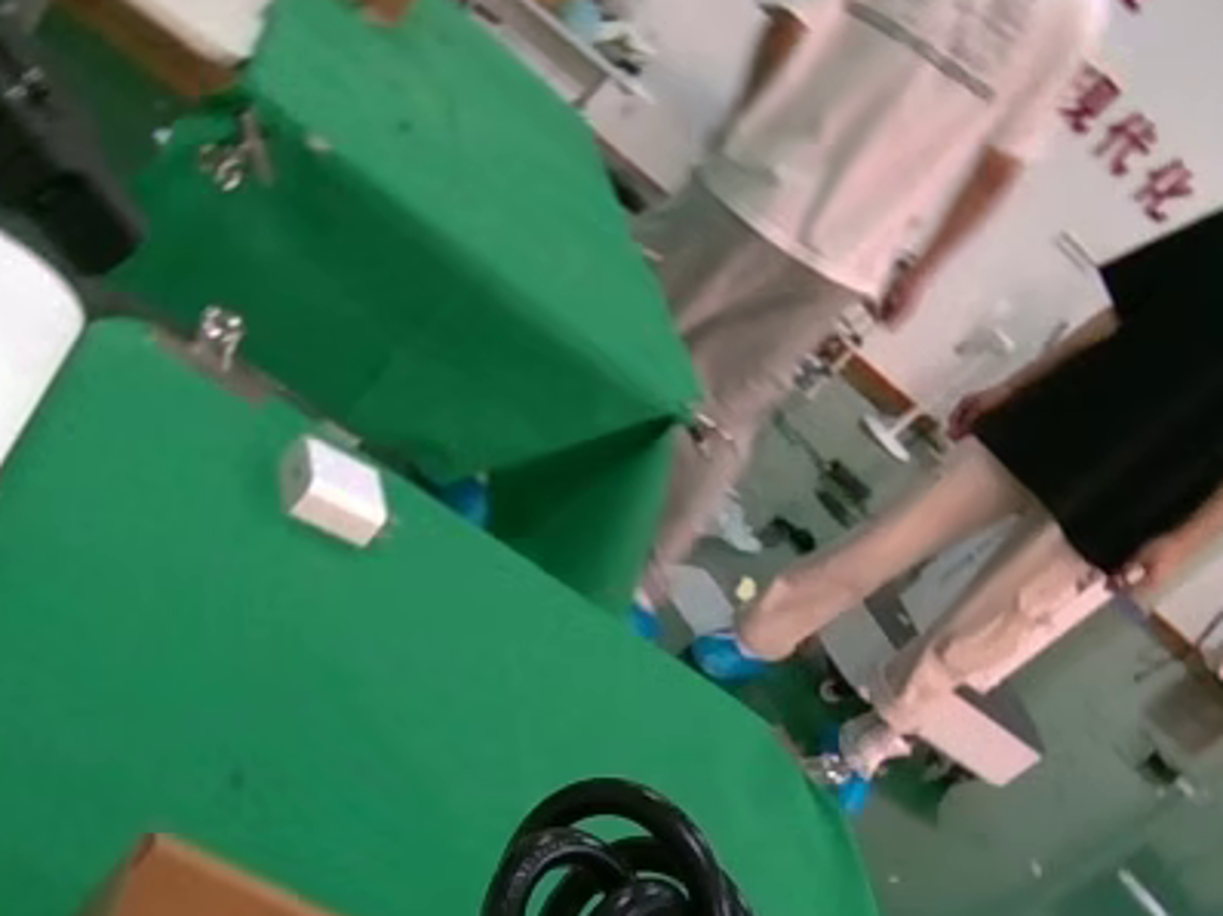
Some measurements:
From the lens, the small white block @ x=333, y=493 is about 659 mm away.
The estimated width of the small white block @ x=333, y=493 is 64 mm.
